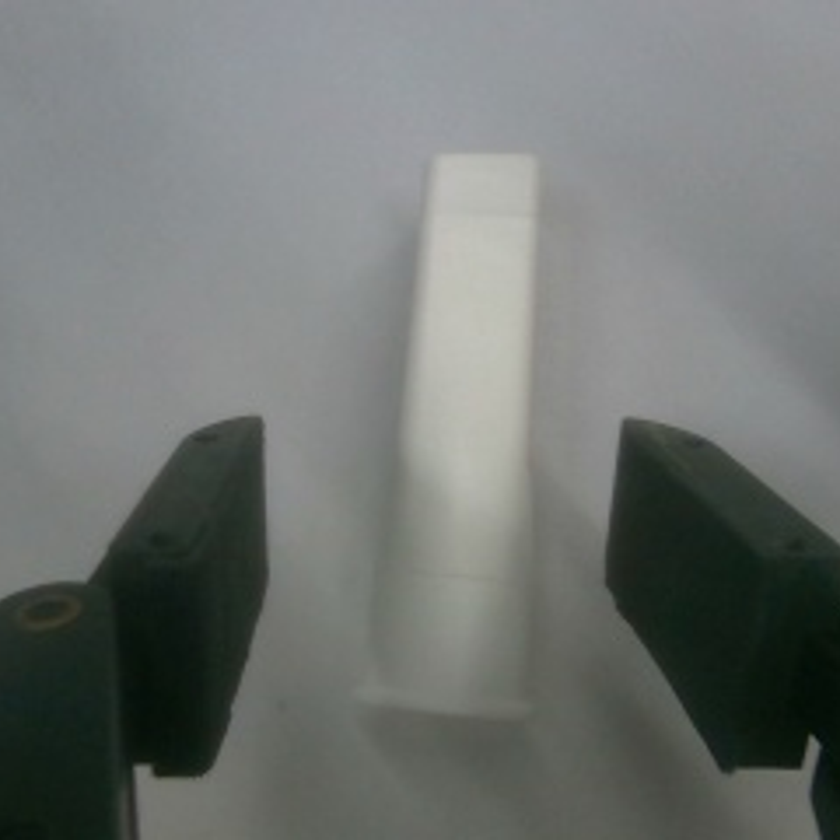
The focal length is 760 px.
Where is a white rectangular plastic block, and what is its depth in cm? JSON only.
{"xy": [474, 435], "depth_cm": 11.2}
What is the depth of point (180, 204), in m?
0.156
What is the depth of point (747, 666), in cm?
7.0
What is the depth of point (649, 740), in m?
0.118
